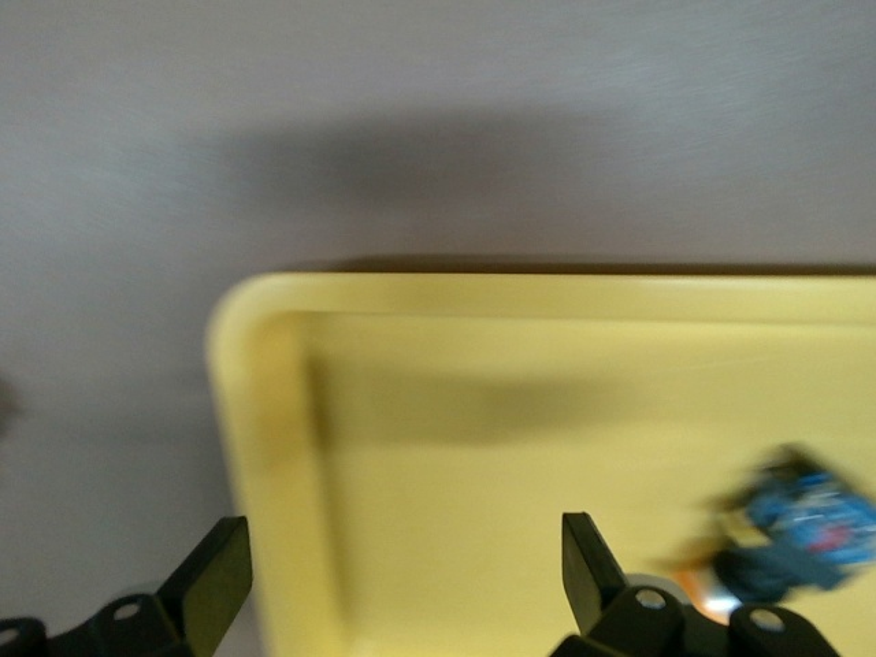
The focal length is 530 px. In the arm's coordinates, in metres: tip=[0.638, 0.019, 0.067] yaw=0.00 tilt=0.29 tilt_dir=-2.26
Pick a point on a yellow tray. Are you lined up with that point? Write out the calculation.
Yellow tray: at (418, 420)
Going straight down, the gripper lands at: (445, 412)
Offset right in the image ~ -0.013 m
Offset up in the image ~ -0.005 m
Image right, in the arm's axes = (cos(yaw), sin(yaw)) = (cos(0.00), sin(0.00)) = (1.000, 0.000)
Image up, in the arm's axes = (-sin(yaw), cos(yaw)) = (0.000, 1.000)
Move = offset right * image right + offset up * image up = -0.013 * (1.000, 0.000) + (-0.005) * (0.000, 1.000) = (-0.013, -0.005) m
New position = tip + move = (0.638, 0.019) + (-0.013, -0.005) = (0.625, 0.014) m
Distance to move = sqrt((-0.013)**2 + (-0.005)**2) = 0.014 m
Lined up (within 0.02 m)? 0.014 < 0.02, so yes
